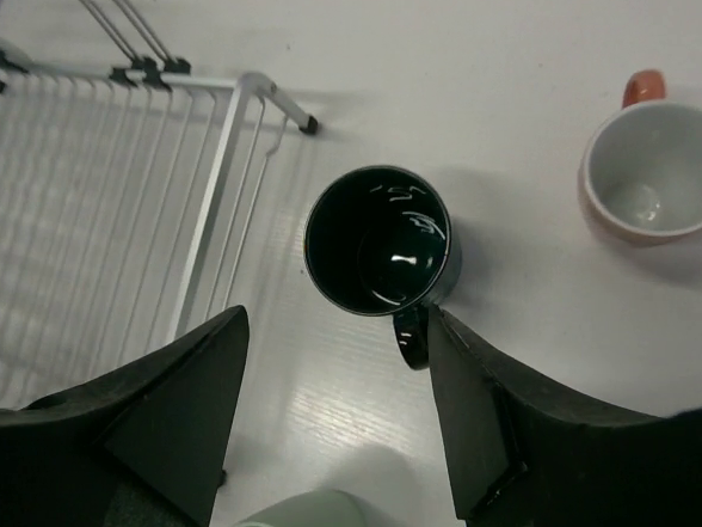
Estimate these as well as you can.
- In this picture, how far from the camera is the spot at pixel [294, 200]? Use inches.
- 15.3 inches.
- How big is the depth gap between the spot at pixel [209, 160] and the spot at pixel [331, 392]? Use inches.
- 2.8 inches.
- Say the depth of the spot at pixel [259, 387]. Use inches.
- 14.8 inches.
